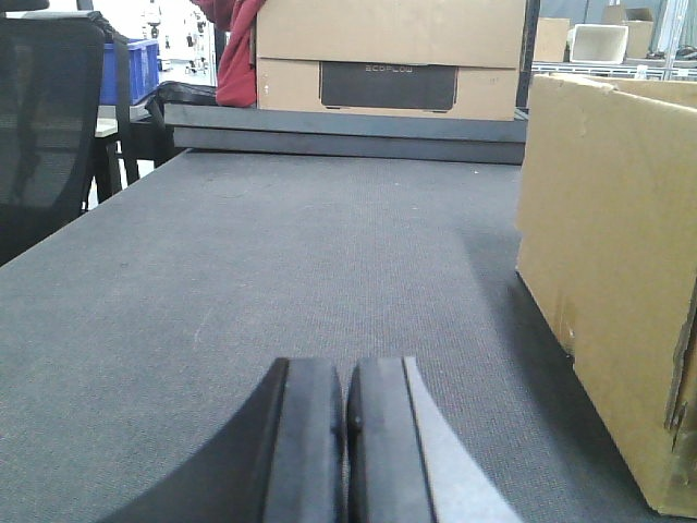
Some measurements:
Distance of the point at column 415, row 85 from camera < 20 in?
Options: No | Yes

No

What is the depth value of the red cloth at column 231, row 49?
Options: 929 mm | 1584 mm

929 mm

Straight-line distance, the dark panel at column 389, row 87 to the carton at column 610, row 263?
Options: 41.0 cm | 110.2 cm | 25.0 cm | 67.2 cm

67.2 cm

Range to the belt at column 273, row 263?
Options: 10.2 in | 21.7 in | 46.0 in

21.7 in

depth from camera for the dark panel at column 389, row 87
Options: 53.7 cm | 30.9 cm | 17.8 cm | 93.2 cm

93.2 cm

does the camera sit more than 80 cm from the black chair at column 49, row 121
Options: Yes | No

Yes

